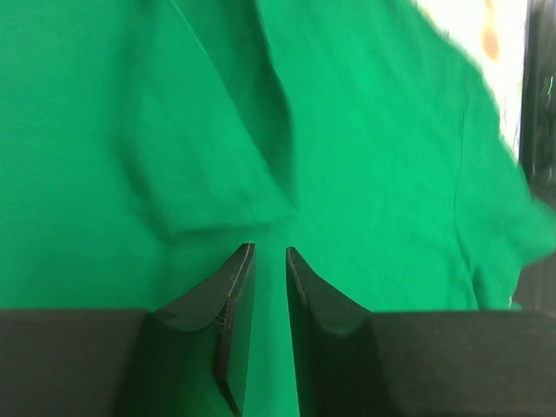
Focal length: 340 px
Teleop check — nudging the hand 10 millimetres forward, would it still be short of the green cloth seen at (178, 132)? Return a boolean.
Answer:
True
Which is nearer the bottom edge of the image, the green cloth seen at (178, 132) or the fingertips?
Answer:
The fingertips
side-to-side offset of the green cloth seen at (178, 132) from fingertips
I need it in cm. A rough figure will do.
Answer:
4 centimetres left
